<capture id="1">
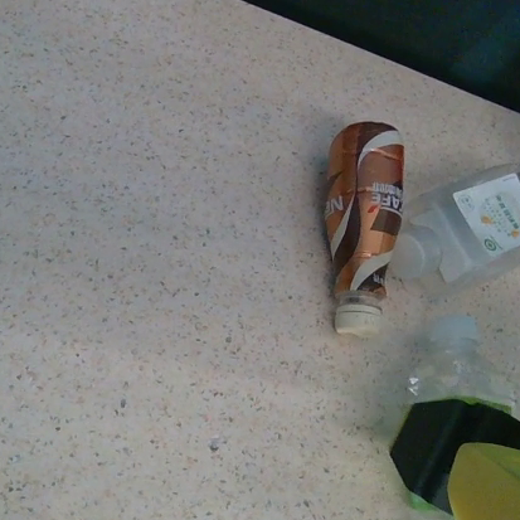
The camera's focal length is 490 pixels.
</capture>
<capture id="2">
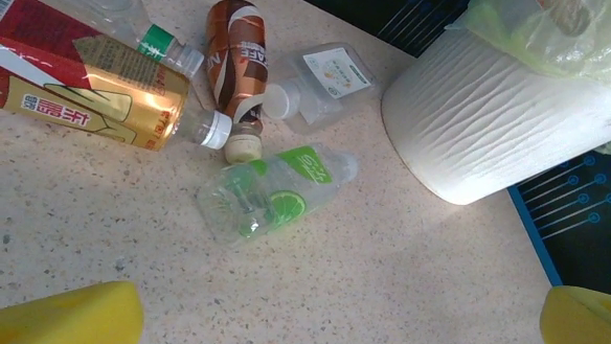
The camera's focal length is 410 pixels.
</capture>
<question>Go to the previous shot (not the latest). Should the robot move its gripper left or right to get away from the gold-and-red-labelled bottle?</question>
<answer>left</answer>
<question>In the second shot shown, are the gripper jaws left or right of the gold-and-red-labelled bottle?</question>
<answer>right</answer>
